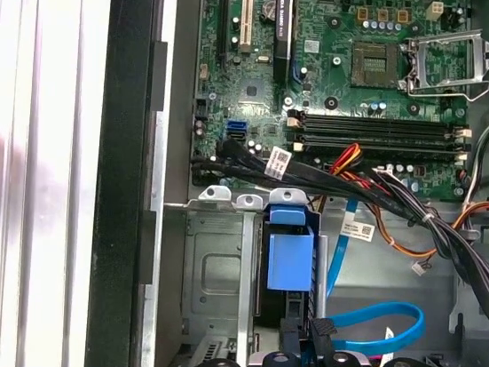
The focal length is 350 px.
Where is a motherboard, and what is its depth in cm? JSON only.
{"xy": [304, 66], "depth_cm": 31.5}
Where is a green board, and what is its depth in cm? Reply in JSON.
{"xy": [322, 43], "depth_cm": 31.7}
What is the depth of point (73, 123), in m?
0.32
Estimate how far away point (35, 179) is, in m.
0.32
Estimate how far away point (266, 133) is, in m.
0.31
